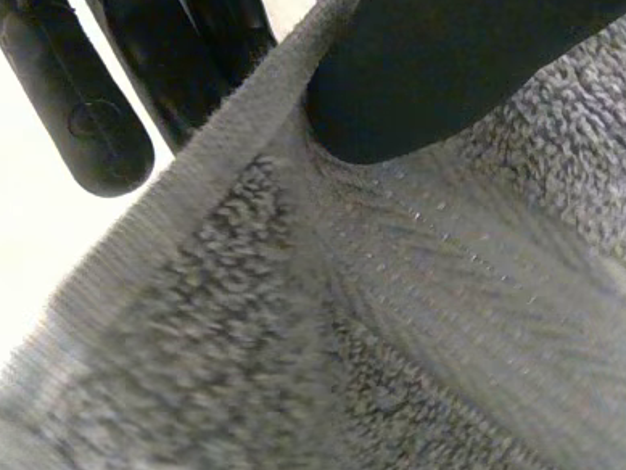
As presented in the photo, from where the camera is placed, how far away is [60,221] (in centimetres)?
55.2

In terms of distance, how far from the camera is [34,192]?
53.9 cm

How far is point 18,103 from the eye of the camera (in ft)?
1.712

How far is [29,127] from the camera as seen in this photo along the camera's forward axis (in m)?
0.528
